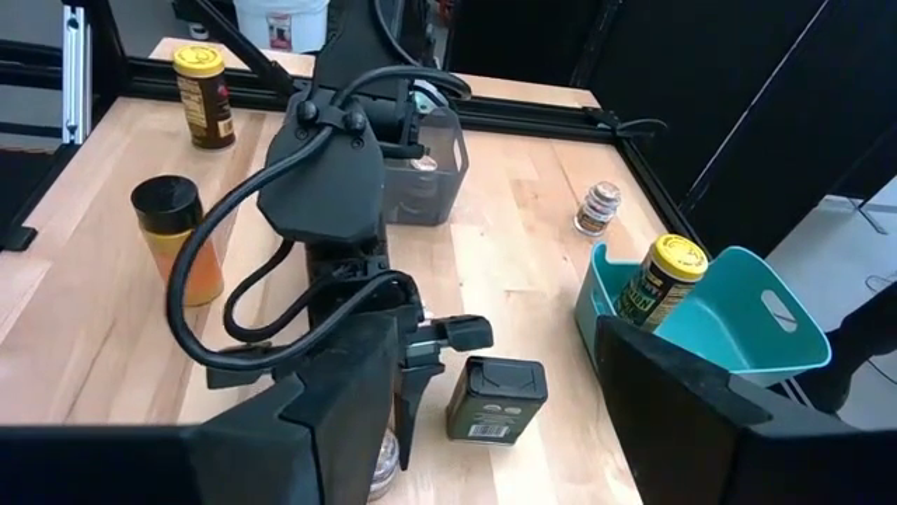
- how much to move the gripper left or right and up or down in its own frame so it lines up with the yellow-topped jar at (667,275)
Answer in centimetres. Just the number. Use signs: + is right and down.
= 17.9, 10.0
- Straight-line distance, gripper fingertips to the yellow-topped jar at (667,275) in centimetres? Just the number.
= 33.8
